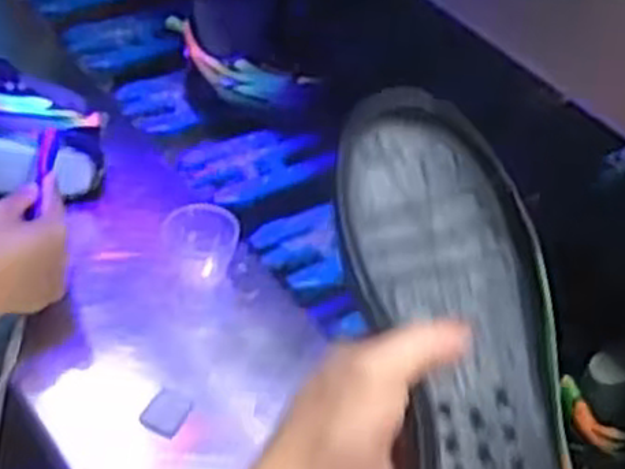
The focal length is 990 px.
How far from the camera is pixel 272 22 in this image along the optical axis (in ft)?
3.609

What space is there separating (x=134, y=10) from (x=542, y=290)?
0.940m

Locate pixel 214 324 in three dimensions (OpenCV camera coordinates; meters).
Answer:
(-0.090, 0.082, 0.901)

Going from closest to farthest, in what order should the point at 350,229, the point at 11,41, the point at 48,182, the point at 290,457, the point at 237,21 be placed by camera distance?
the point at 290,457
the point at 350,229
the point at 48,182
the point at 237,21
the point at 11,41

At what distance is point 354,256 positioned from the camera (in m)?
0.490

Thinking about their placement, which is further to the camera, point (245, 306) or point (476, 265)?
point (245, 306)

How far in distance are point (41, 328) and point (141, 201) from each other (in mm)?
176

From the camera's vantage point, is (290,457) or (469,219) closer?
(290,457)

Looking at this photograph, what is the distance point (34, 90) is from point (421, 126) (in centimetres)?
58.2

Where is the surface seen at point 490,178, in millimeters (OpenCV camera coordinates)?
(91, -29, 506)

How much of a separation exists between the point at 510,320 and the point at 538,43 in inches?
25.89

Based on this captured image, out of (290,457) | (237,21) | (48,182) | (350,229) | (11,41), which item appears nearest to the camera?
(290,457)

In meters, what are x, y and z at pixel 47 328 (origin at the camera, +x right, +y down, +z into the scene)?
(-0.229, 0.081, 0.853)

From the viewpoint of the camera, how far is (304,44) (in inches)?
44.51

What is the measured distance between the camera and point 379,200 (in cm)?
49.6

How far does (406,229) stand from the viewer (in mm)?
498

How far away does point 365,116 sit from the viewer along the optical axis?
493mm

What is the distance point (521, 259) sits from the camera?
1.646ft

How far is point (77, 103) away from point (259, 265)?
0.254 meters

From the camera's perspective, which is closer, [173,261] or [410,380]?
[410,380]

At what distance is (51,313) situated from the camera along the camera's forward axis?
0.856m

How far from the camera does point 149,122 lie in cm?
112.8

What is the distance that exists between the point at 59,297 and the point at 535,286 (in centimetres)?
46.3
